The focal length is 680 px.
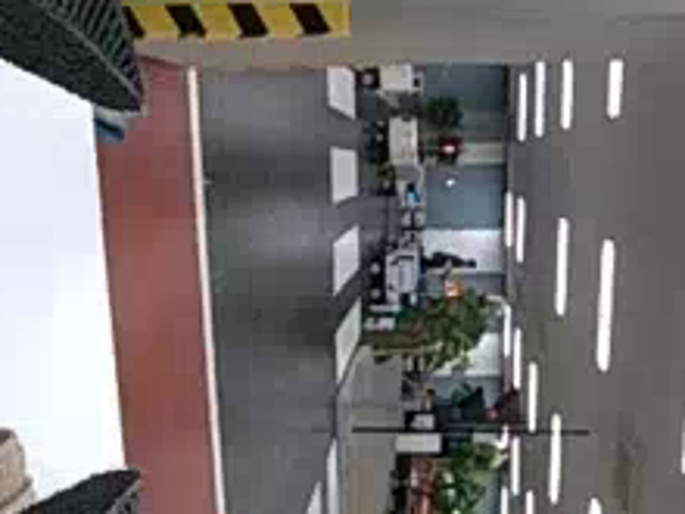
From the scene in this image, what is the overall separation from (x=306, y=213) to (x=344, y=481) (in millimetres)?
3085

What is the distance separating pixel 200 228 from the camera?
3282 millimetres

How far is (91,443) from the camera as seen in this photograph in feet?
1.750

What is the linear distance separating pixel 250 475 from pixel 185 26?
273.8 cm

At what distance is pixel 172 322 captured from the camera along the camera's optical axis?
2.978 m

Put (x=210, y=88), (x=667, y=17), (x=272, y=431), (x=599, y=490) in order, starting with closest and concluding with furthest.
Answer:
(x=667, y=17) < (x=210, y=88) < (x=272, y=431) < (x=599, y=490)

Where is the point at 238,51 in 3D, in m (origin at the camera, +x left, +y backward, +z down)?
(0.367, -2.526, -0.740)

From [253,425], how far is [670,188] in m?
3.316

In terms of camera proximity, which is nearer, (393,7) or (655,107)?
(393,7)

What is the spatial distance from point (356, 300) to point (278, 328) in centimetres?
389.8

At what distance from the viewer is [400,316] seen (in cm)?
997.4

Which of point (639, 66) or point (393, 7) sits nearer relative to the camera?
point (393, 7)

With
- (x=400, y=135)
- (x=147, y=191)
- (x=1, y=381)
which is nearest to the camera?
(x=1, y=381)

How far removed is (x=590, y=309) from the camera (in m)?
7.342

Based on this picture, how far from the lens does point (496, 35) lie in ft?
7.154

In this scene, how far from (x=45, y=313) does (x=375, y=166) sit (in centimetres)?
1056.9

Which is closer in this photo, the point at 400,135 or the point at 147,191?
the point at 147,191

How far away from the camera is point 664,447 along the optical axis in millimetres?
4736

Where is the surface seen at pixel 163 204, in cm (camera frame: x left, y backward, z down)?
(72.7, -288.9, -21.5)

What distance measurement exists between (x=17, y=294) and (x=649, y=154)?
5485 mm

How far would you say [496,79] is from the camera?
1167.3 cm

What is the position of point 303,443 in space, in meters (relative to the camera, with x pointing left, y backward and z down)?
(0.302, -5.464, 1.518)

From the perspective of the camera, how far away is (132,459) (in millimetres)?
2588
